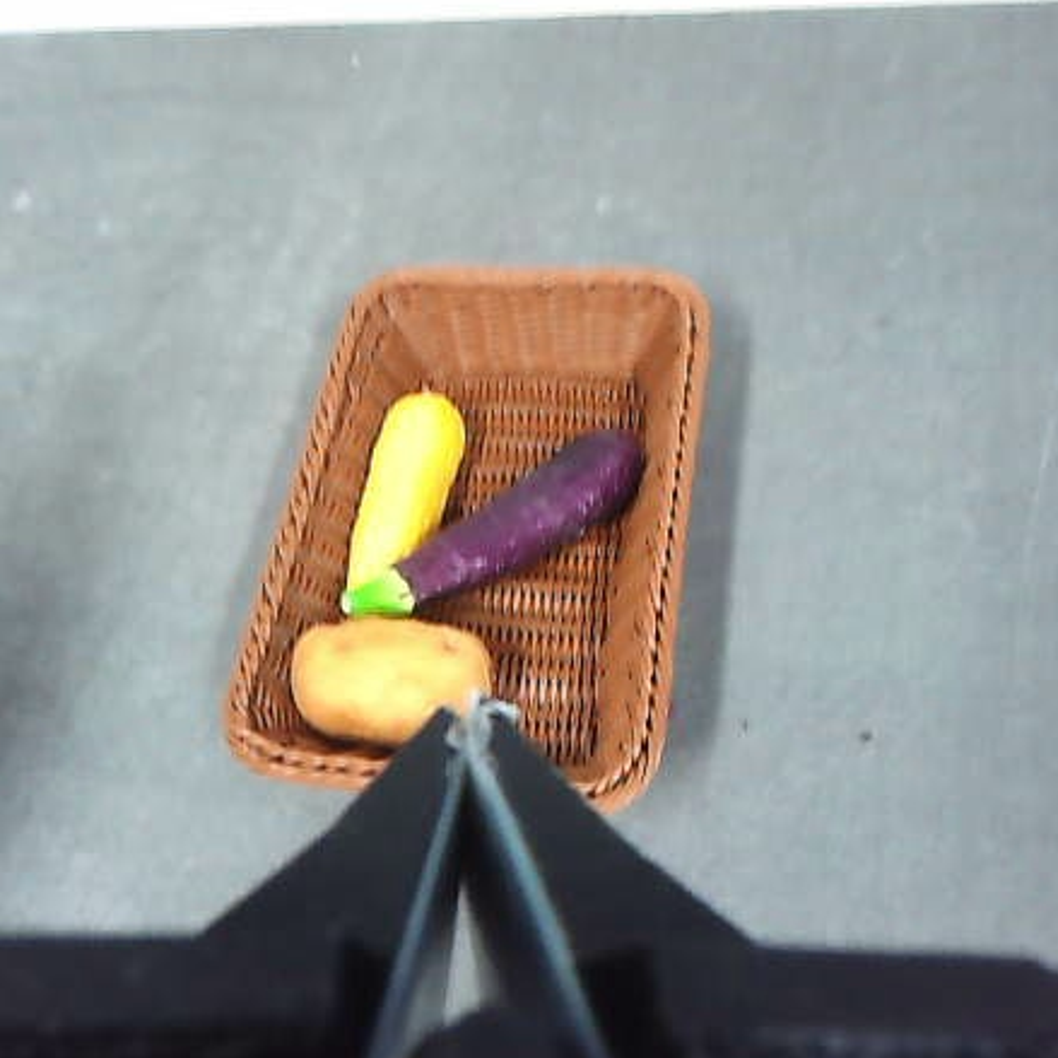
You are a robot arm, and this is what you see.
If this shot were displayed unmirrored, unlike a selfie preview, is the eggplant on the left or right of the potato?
right
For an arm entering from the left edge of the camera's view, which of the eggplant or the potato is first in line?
the potato
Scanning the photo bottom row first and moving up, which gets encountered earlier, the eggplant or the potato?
the potato
